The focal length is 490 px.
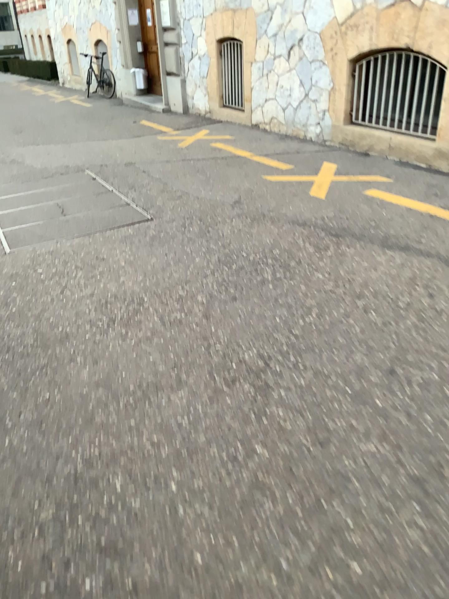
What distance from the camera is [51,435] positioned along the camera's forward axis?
75.9 inches

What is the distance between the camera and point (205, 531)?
1.49m

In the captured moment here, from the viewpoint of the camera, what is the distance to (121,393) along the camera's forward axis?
2117 mm

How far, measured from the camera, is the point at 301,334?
239 cm

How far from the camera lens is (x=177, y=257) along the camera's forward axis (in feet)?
10.9

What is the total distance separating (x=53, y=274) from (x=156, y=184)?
6.57ft

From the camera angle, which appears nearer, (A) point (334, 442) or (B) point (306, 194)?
(A) point (334, 442)

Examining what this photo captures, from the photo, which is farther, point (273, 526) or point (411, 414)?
point (411, 414)

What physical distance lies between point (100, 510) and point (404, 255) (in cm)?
232

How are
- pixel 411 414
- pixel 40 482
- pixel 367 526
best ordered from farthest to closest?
1. pixel 411 414
2. pixel 40 482
3. pixel 367 526

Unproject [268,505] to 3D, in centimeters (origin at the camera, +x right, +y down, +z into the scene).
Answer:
(14, 67, 156)

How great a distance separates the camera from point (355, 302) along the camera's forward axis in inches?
103

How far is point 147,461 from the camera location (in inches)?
69.5

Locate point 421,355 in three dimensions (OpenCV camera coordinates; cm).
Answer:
(86, 27, 216)

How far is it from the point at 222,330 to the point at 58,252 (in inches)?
67.8

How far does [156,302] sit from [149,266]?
0.50 m

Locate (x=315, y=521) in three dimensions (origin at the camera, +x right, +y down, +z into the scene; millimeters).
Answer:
(278, 690, 1492)

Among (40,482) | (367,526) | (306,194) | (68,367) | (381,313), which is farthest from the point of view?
(306,194)

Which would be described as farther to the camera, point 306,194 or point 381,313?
point 306,194

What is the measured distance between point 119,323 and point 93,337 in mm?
164

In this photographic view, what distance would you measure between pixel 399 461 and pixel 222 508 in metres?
0.62

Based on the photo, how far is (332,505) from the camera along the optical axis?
5.05ft

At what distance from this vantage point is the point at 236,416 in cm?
193
